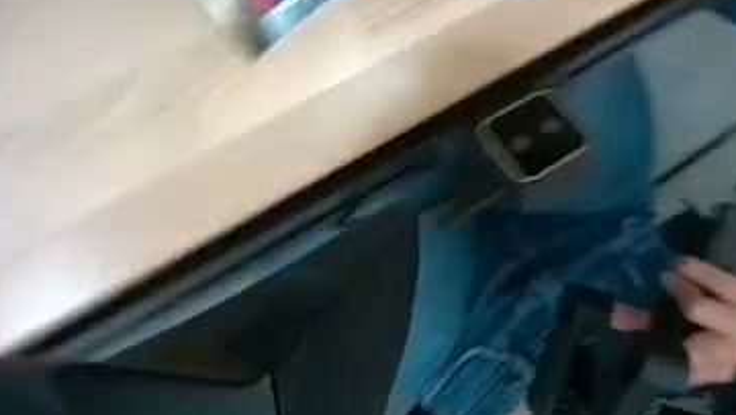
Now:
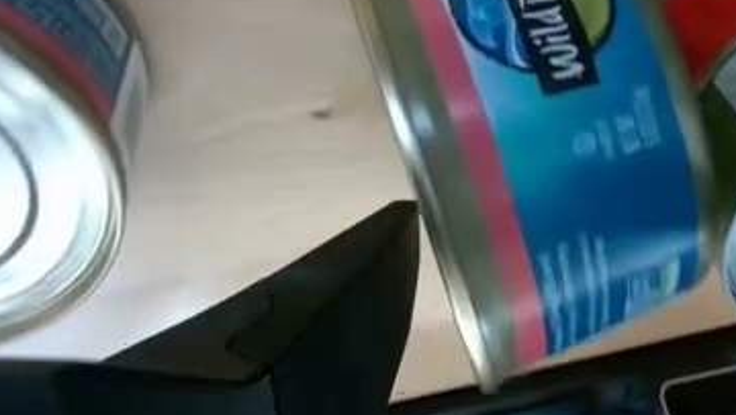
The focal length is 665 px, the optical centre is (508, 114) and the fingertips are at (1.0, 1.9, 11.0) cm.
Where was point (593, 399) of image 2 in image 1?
[440, 156]
